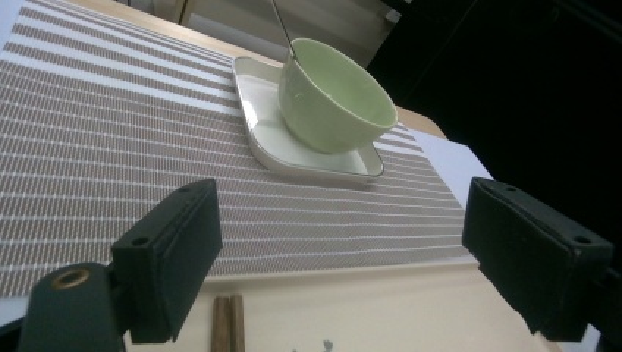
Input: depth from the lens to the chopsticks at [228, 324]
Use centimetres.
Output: 16.0
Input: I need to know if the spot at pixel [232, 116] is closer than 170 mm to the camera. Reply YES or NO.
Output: NO.
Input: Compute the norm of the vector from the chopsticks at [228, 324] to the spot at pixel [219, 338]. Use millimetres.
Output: 8
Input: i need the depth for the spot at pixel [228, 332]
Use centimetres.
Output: 15.8
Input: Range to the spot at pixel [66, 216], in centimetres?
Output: 16.0
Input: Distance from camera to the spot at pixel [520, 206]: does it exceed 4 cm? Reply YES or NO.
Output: YES.
